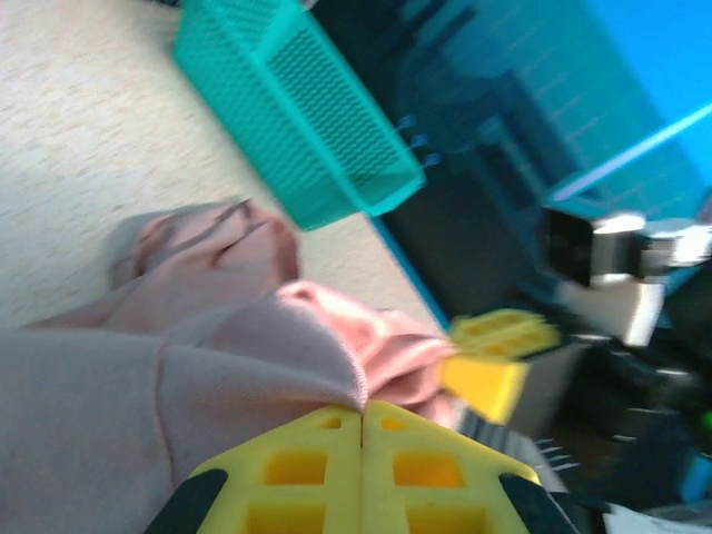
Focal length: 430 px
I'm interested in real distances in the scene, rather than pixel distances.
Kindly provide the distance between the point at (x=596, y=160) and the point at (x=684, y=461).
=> 447 millimeters
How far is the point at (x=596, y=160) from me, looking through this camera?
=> 593 millimeters
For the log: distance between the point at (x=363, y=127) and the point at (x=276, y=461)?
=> 663 millimeters
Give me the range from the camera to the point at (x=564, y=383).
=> 221 millimeters
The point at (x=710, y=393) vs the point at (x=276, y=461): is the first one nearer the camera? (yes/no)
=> no
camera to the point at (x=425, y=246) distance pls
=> 738 millimeters
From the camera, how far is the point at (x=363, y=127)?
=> 683 millimeters
